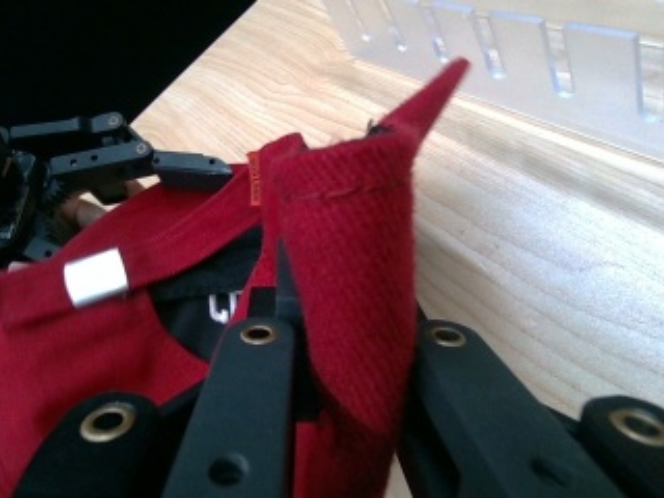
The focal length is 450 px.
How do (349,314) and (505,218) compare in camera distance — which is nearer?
(349,314)

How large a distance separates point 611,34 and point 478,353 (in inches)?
6.52

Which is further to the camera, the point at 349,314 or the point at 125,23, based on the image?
the point at 125,23

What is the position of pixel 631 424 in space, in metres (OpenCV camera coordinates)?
(0.038, 0.023, 0.061)

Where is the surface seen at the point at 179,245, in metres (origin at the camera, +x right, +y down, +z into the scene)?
(-0.055, -0.001, 0.158)

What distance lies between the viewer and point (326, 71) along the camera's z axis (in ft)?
1.24

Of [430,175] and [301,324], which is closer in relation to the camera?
[301,324]

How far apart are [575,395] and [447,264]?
0.08 metres

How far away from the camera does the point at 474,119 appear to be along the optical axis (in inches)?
10.96

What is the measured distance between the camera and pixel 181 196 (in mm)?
193

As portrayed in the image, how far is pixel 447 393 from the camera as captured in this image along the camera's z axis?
63 mm

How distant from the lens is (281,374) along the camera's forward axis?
0.210ft

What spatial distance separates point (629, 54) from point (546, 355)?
0.398 feet

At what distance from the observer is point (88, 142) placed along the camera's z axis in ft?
0.75

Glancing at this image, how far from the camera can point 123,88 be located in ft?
2.84

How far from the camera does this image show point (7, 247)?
18.0cm

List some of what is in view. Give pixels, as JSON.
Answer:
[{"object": "metal buckle", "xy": [96, 279]}]

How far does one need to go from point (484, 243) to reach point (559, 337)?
0.186ft
